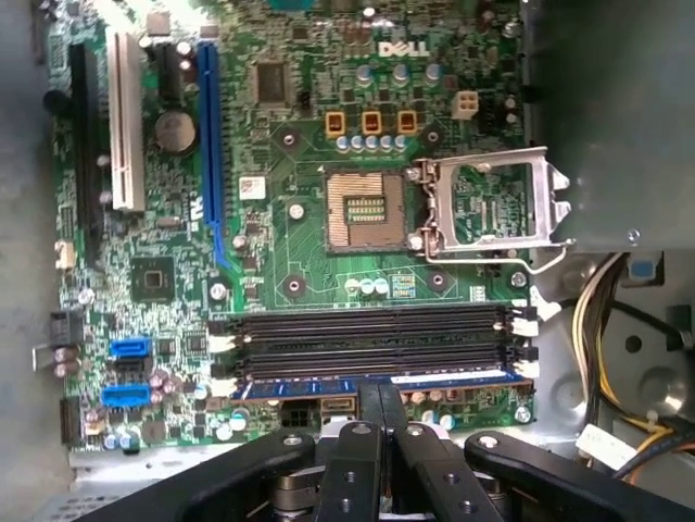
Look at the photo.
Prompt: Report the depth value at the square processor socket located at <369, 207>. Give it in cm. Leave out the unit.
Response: 22.2

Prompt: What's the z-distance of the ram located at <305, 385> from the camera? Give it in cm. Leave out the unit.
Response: 20.4

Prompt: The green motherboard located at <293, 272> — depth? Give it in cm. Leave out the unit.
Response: 22.2

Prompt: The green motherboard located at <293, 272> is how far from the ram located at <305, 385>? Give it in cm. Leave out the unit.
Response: 5.7

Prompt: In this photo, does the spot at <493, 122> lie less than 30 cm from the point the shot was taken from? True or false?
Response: true

